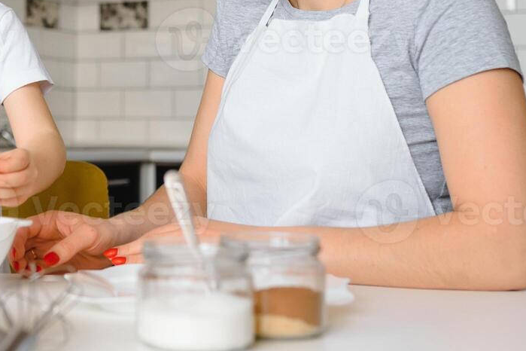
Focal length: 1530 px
Prompt: Can you tell me whether the jar with brown powder at <285, 282> or point <248, 135> is closer to the camera?
Response: the jar with brown powder at <285, 282>

Prompt: Range to the woman, in m? Round it.
Response: 1.8 meters

Prompt: Measure how much further back point <92, 236> is relative to point <294, 323>. Answer in m. Round it.
Response: 0.5 meters

Prompt: quick q: point <475, 154> under 0.8 meters from the cam? Yes or no?
Response: no

